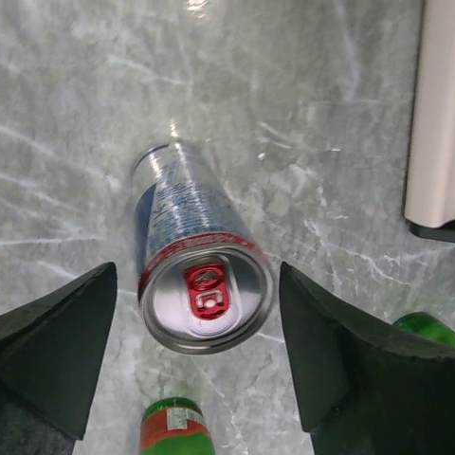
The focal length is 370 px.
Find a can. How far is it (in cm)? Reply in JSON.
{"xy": [207, 283], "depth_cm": 13.4}
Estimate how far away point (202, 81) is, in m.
0.23
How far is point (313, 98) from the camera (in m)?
0.25
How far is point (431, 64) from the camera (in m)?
0.24
